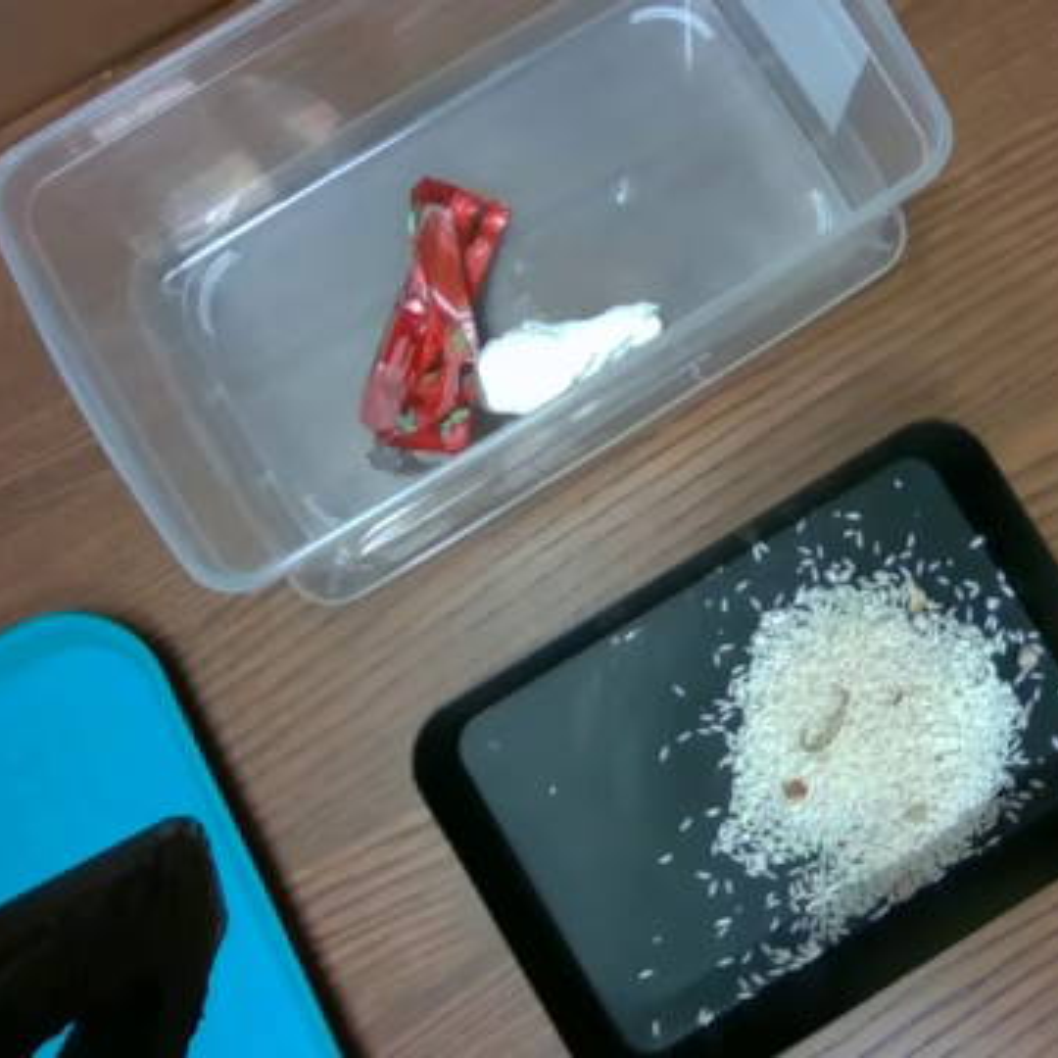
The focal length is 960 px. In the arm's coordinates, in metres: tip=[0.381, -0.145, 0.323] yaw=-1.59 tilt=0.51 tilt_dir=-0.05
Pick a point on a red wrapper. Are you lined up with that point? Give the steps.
Red wrapper: at (424, 392)
Spot straight below the gripper: (658, 663)
Error right in the image ~ -0.098 m
Error up in the image ~ 0.114 m
Image right, in the arm's axes = (cos(yaw), sin(yaw)) = (cos(-1.59), sin(-1.59)) = (-0.019, -1.000)
Image up, in the arm's axes = (-sin(yaw), cos(yaw)) = (1.000, -0.019)
Move = error right * image right + error up * image up = -0.098 * (-0.019, -1.000) + 0.114 * (1.000, -0.019) = (0.116, 0.096) m
Goal = tip + move = (0.381, -0.145) + (0.116, 0.096) = (0.497, -0.049) m
Length of the move = sqrt(0.116**2 + 0.096**2) = 0.151 m
Lined up (within 0.02 m)? 0.151 >= 0.02, so no
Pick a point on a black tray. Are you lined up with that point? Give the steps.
Black tray: at (562, 797)
Spot straight below the gripper: (658, 663)
Error right in the image ~ -0.042 m
Error up in the image ~ -0.059 m
Image right, in the arm's axes = (cos(yaw), sin(yaw)) = (cos(-1.59), sin(-1.59)) = (-0.019, -1.000)
Image up, in the arm's axes = (-sin(yaw), cos(yaw)) = (1.000, -0.019)
Move = error right * image right + error up * image up = -0.042 * (-0.019, -1.000) + (-0.059) * (1.000, -0.019) = (-0.058, 0.043) m
Goal = tip + move = (0.381, -0.145) + (-0.058, 0.043) = (0.323, -0.102) m
Length of the move = sqrt((-0.058)**2 + 0.043**2) = 0.072 m
Lined up (within 0.02 m)? 0.072 >= 0.02, so no
